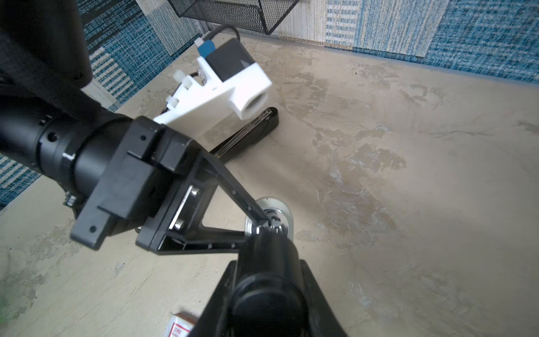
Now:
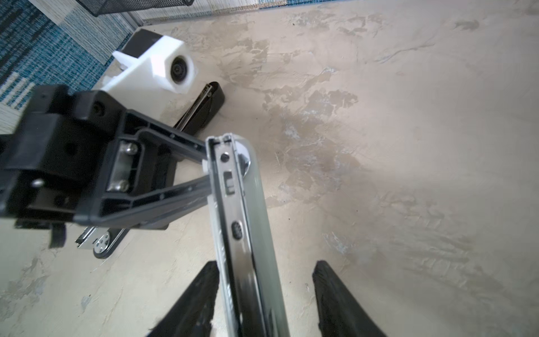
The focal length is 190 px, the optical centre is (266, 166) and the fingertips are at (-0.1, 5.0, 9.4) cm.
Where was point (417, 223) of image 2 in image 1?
[443, 303]
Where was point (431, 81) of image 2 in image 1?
[483, 170]
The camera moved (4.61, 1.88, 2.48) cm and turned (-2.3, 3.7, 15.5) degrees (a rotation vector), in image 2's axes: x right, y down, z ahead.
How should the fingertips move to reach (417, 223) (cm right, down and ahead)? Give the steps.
In image 1: (443, 303)
Lens distortion: small
With the camera's turn undone = (443, 303) rotated by (2.3, -3.7, -15.5) degrees = (444, 238)
Parallax in x = 444 - 417 = 27 px
Pixels from centre = 444 - 266 = 178 px
Depth = (focal length × move right - pixels from centre × move ahead) / parallax = (190 × 4.61 - 178 × 2.48) / 27 = (875.9 - 441.44) / 27 = 434.46 / 27 = 16.1 cm
Right of the camera ≈ 12.9 cm
Down from the camera ≈ 4.5 cm
From the fingertips = (right, down, depth) - fingertips = (12.9, 4.5, 16.1) - (-0.1, 5.0, 9.4) = (13.0, -0.5, 6.7) cm
Is that point where the fingertips would close? no
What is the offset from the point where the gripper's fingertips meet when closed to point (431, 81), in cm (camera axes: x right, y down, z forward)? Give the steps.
In image 1: (483, 170)
Lens distortion: small, but non-square pixels can throw off triangulation
Estimated depth ≈ 21.4 cm
Right of the camera ≈ 18.7 cm
Down from the camera ≈ -9.0 cm
From the fingertips = (right, down, depth) - fingertips = (18.7, -9.0, 21.4) - (-0.1, 5.0, 9.4) = (18.8, -14.0, 12.0) cm
Is that point where the fingertips would close? no
